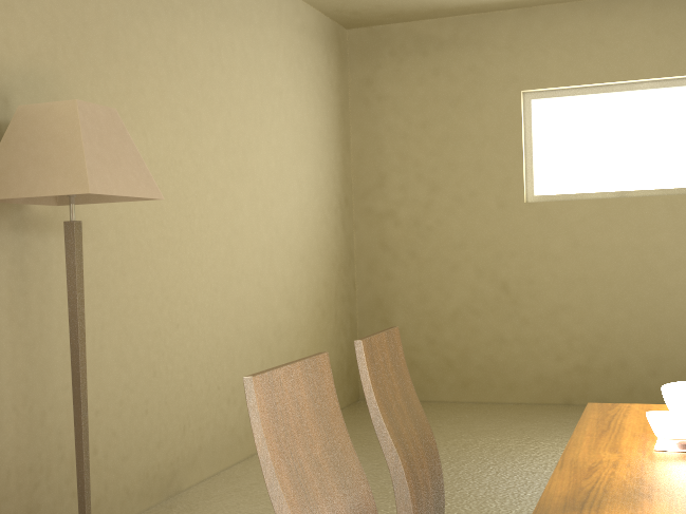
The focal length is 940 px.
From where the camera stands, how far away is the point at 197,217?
5048 mm

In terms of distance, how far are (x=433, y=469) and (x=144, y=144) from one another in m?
2.78

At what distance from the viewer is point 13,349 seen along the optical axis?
359 centimetres

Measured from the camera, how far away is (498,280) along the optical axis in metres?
7.20

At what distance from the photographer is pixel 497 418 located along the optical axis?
6.59 metres

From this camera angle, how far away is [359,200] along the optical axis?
24.8 feet

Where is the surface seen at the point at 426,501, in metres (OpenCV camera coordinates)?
(0.19, 0.57, 2.15)

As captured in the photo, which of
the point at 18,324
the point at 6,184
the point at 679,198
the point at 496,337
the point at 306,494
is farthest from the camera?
the point at 496,337

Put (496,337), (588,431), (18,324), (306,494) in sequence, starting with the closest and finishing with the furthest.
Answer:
(306,494)
(588,431)
(18,324)
(496,337)

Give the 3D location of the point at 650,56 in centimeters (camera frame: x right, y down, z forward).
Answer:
(221, -144, 682)

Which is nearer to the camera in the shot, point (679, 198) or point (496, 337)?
point (679, 198)

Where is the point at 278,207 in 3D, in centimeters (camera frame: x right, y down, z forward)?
(-42, -32, 611)

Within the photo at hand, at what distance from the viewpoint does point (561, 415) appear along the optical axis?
664cm

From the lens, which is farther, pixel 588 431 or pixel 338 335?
pixel 338 335

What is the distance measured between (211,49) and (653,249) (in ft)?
11.6

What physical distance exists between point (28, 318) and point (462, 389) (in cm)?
430

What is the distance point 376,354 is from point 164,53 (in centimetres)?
308

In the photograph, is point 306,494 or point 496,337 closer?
point 306,494

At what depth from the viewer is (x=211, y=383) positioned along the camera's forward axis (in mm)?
5145

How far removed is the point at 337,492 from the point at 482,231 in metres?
5.70

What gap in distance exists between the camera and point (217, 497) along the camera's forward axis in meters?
4.67

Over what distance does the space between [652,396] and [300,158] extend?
3076 mm

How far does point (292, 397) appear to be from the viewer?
64.1 inches
